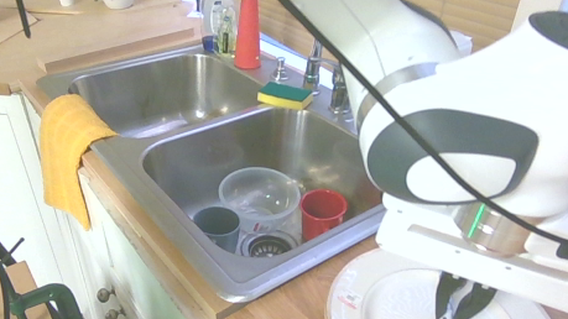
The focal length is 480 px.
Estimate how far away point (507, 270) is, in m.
0.44
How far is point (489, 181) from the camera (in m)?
0.33
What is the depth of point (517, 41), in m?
0.31
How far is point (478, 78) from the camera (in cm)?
31.0
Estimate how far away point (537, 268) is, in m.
0.43
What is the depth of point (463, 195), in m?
0.34
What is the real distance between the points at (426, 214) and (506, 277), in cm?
9.5
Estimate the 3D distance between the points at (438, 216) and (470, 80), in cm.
16.3
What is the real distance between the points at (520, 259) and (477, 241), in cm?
4.5
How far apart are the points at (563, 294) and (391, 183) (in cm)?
22.0
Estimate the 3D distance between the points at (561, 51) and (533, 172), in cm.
8.7
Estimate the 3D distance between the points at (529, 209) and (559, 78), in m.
0.11
